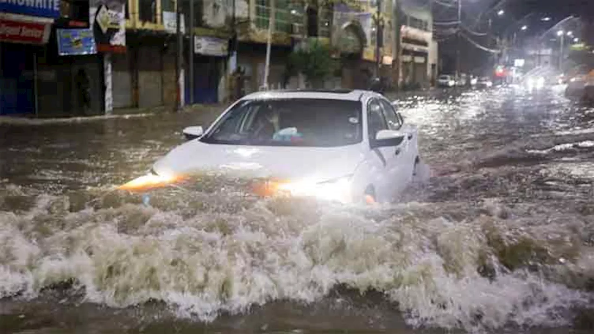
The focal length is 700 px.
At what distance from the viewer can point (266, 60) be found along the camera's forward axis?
122 feet

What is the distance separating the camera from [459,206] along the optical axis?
6.42 metres

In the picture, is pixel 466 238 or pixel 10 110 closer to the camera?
pixel 466 238

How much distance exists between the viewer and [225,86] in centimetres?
3391

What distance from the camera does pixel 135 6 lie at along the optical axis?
89.0 feet

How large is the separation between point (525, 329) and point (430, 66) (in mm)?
67611

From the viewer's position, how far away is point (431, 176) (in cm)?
1023

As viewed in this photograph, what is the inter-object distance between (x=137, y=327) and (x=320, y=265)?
1364 mm

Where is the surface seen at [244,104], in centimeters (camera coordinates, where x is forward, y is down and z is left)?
(745, -67, 55)

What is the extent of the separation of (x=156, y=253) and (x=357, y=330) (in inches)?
60.1

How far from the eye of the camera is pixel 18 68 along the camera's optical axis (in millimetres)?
22531

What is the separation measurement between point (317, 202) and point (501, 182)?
480 cm

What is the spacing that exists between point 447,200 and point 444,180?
1720 mm

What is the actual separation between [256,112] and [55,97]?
59.9 feet

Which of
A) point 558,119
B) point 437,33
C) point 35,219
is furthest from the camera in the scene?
point 437,33

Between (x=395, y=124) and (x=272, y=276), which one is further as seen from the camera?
(x=395, y=124)

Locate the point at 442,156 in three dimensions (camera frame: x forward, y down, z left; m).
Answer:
(13.27, -0.21, -2.74)

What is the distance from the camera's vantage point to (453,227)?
5.28 m

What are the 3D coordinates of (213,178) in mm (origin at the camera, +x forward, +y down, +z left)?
(6062, 98, 718)

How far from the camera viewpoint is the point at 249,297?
4.50 meters

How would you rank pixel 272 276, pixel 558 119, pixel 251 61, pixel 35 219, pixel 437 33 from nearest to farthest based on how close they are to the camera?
pixel 272 276
pixel 35 219
pixel 558 119
pixel 251 61
pixel 437 33

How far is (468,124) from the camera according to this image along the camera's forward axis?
20.2 metres
